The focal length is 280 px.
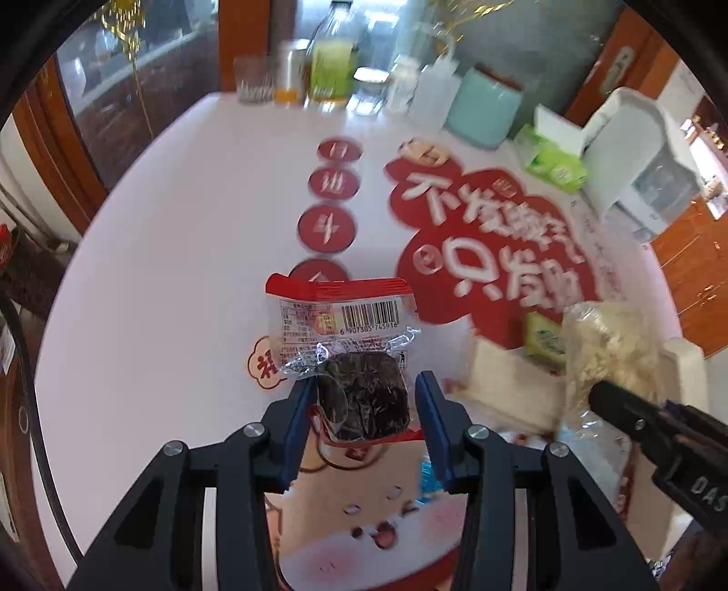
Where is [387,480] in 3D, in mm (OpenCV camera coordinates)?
(18, 121, 170)

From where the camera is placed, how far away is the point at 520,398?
0.196 metres

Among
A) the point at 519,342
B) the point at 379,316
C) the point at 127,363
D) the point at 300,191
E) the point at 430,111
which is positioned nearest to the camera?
the point at 379,316

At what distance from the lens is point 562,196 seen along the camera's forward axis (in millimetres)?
380

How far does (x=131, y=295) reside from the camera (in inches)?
7.47

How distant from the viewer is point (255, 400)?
0.179 meters

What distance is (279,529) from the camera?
14.2 cm

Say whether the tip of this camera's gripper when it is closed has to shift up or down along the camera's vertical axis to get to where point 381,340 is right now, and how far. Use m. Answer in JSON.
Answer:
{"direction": "up", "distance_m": 0.019}

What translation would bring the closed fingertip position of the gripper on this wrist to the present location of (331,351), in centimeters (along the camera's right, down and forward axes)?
(-1.4, -1.5, -0.1)

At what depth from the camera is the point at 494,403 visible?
19.1 cm

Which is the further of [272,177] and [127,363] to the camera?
[272,177]

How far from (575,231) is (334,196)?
0.379 m

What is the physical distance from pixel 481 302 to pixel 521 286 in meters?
0.064

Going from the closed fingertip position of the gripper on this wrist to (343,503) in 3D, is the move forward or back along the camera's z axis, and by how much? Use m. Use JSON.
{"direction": "forward", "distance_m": 0.028}

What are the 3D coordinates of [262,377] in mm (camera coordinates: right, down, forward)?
(-71, 49, 186)

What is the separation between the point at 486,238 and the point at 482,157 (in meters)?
0.187

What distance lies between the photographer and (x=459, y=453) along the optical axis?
7.0cm

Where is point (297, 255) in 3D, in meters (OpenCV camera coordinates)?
(-0.056, -0.045, 0.233)

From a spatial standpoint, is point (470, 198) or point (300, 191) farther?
point (470, 198)

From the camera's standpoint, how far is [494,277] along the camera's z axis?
0.261 meters

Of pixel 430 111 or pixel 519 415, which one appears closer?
pixel 519 415

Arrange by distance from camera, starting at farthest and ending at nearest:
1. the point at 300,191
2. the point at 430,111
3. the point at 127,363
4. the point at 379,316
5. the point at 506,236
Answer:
the point at 430,111
the point at 506,236
the point at 300,191
the point at 127,363
the point at 379,316

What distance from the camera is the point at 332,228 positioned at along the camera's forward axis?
0.827ft

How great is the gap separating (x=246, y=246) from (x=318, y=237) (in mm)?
65

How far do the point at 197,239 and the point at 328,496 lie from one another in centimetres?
24.2

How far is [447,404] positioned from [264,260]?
0.191 metres

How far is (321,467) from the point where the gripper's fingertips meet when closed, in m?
0.086
